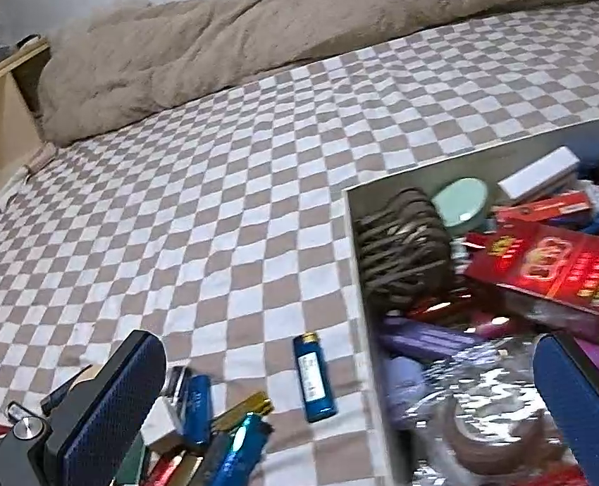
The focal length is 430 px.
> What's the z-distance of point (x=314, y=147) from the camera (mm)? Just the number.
642
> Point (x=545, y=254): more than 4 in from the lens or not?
yep
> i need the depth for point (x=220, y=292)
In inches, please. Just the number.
18.3
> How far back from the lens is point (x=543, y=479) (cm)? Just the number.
14.7
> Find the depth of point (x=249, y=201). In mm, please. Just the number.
590
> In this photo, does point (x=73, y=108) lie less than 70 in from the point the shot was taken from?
yep
